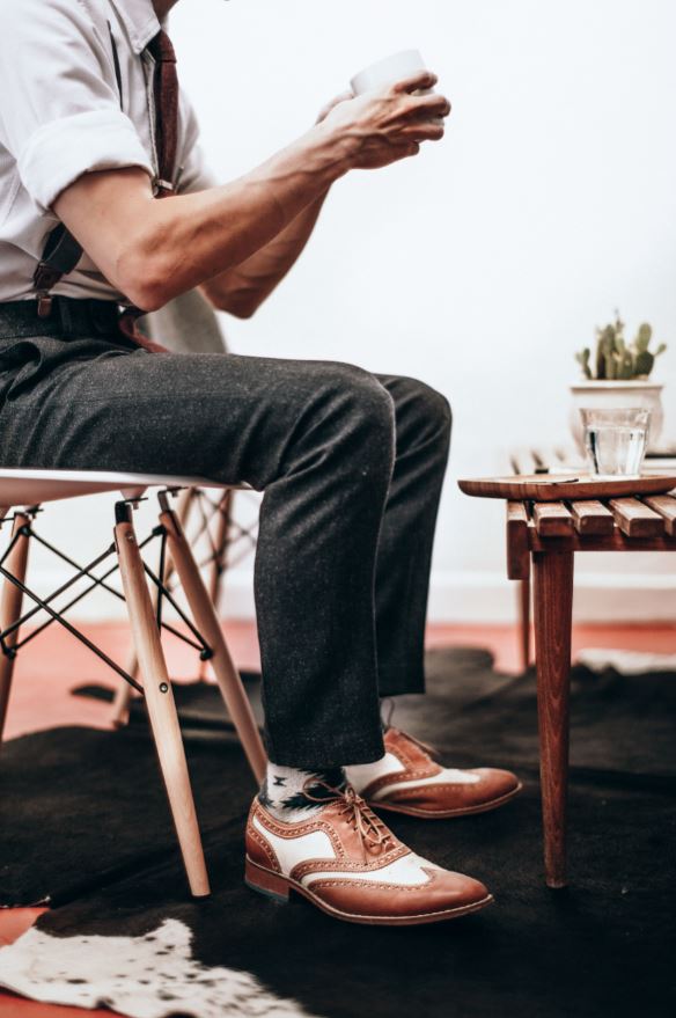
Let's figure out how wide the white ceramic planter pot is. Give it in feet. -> 0.4
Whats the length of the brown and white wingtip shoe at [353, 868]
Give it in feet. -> 1.0
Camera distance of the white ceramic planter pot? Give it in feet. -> 7.2
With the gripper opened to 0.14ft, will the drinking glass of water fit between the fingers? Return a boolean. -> False
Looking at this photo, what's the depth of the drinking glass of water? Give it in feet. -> 6.4
